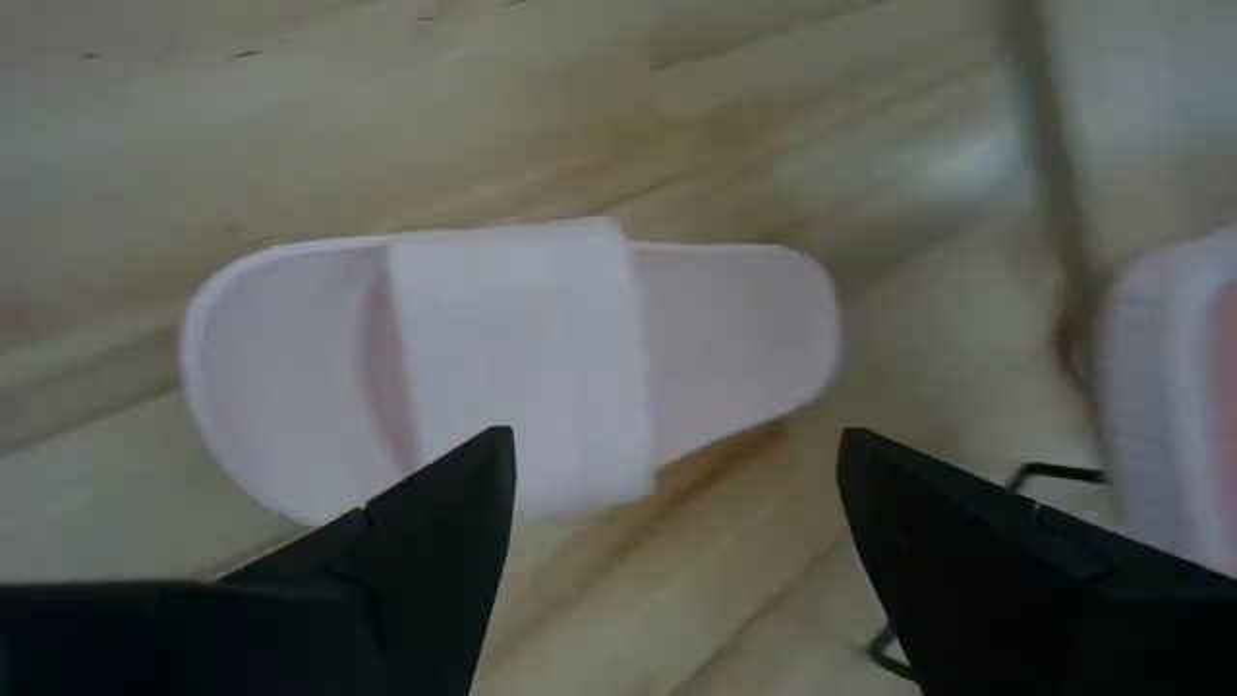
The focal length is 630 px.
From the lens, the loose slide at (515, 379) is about 0.18 m away.
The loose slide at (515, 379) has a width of 0.09 m.
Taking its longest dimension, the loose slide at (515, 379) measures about 0.25 m.
